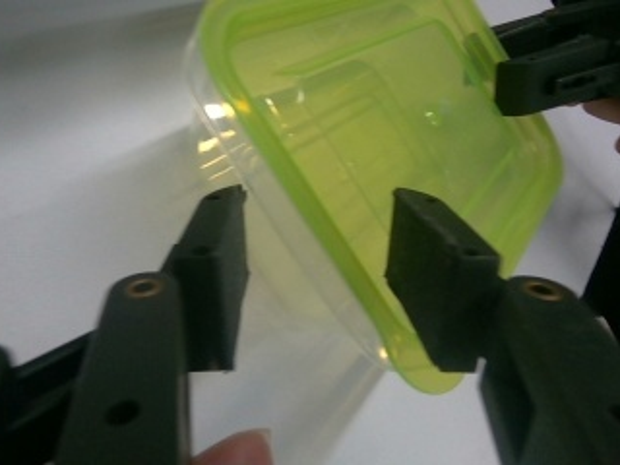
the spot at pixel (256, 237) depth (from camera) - 14.5 cm
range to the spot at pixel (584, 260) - 29.9 cm
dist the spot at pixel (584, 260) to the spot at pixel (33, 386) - 33.2 cm
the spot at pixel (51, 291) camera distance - 10.4 cm
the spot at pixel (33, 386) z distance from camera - 6.0 cm
